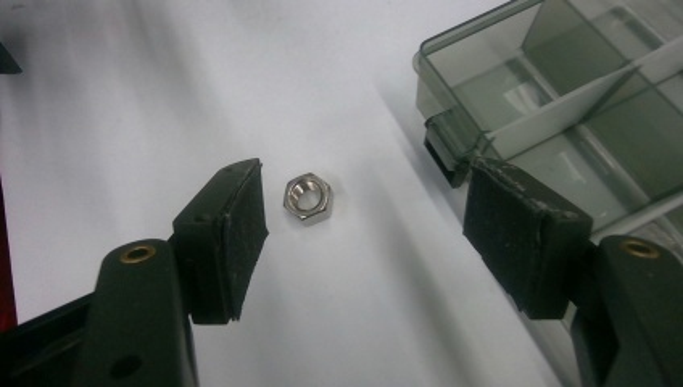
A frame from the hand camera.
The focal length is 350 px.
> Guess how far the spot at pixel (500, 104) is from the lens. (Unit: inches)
around 6.9 inches
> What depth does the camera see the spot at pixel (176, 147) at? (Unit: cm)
around 19.3 centimetres
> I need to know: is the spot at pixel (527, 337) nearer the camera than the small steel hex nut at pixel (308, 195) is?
yes
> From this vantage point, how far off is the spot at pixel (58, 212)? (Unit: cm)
around 18.9 centimetres
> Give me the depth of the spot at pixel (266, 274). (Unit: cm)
around 16.2 centimetres
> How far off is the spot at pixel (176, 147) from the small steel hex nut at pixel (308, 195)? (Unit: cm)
around 8.3 centimetres
